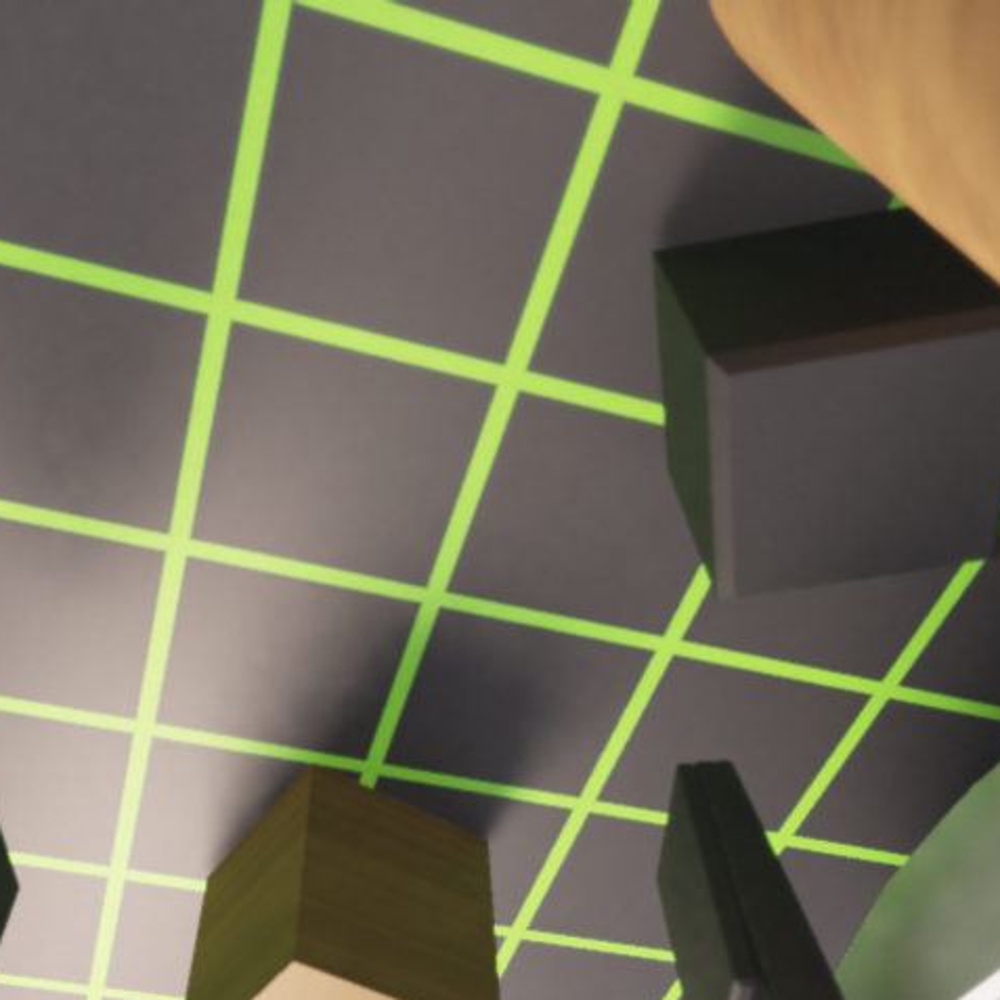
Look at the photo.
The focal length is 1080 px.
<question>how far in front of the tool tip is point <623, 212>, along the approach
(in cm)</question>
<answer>about 2.6 centimeters</answer>
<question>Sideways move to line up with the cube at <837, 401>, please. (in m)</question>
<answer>right by 0.048 meters</answer>
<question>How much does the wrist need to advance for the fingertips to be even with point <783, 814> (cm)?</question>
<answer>about 2.7 centimeters</answer>
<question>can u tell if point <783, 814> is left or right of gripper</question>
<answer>right</answer>
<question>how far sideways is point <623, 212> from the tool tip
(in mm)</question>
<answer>right by 32 millimeters</answer>
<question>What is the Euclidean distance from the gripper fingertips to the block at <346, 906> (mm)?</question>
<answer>about 22 millimeters</answer>
